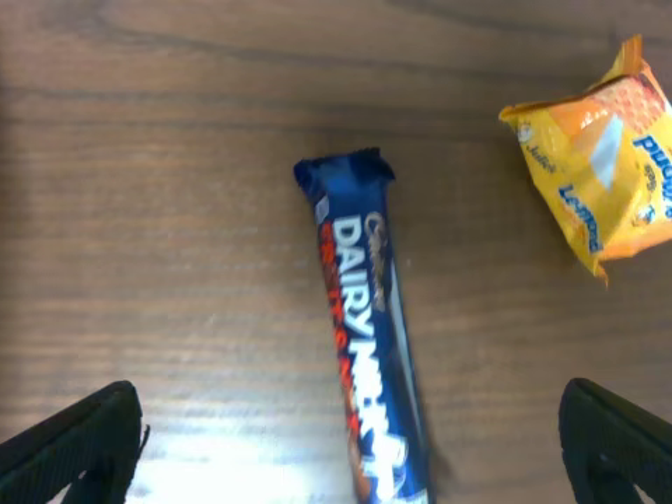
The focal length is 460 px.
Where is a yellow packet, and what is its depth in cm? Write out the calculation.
Position in the image: (609, 156)
Endpoints: (579, 95), (660, 241)
Size in the image = sqrt((660 - 579)^2 + (241 - 95)^2) = 167 px
Real size: about 6.2 cm
Distance = focal length * real size / size in the image = 460 * 6.2 / 167 = 17.1 cm
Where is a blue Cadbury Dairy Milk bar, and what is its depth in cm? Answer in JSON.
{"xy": [342, 181], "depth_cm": 16.0}
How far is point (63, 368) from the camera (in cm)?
17.8
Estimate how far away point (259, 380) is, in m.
0.179
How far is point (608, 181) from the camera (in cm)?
16.0
